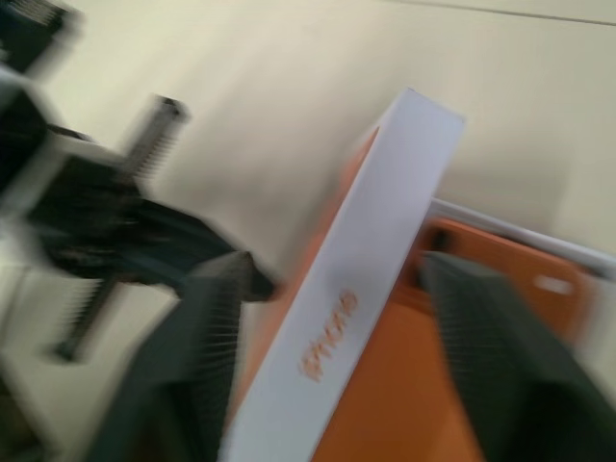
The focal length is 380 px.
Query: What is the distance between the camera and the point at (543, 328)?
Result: About 6.5 cm from the camera.
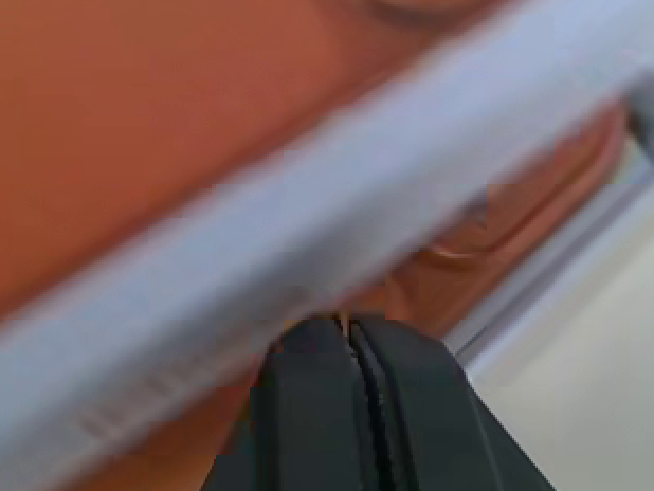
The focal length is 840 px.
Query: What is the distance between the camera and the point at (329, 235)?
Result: About 9.4 cm from the camera.
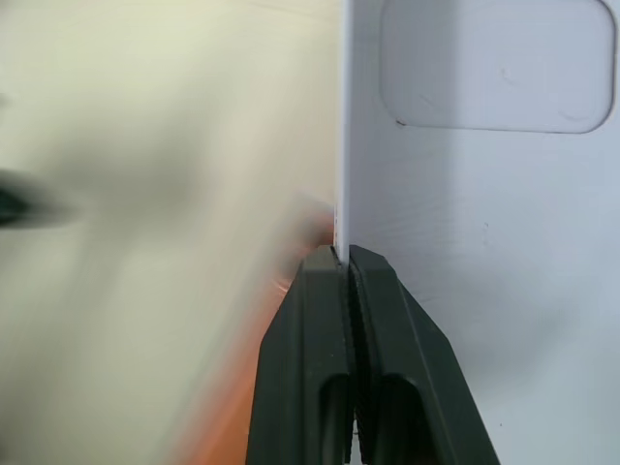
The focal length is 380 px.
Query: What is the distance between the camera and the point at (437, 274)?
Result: About 10.9 cm from the camera.
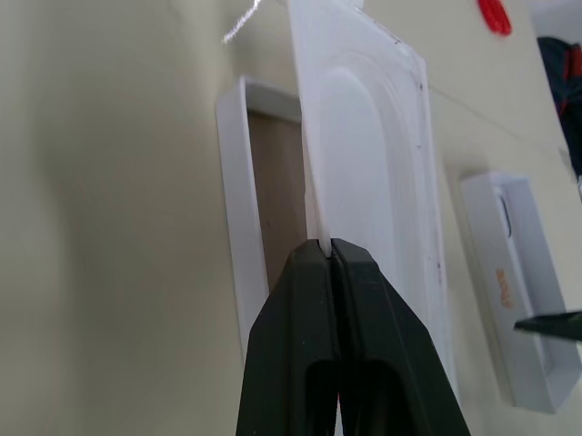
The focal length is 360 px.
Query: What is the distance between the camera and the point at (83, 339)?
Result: About 10.9 cm from the camera.
